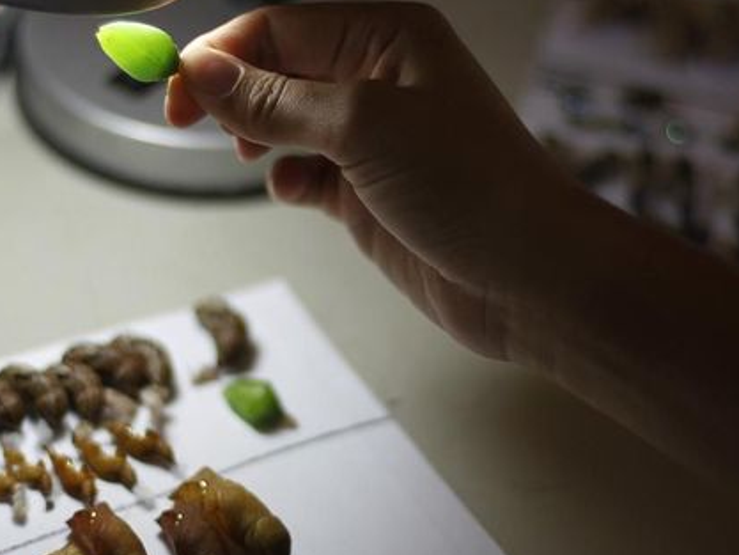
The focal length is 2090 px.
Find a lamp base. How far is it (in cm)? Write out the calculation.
Position in the image: (128, 105)
Edge pixels: (16, 36), (263, 174)
Span in pixels = sqrt((263 - 16)**2 + (174 - 36)**2) = 283 px
Physical span ~ 13.0 cm
Distance from the camera = focal length * physical span / span in pixels = 2090 * 13.0 / 283 = 96.0 cm
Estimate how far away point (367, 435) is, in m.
0.848
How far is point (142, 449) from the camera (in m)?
0.824
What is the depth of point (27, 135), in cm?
98.9
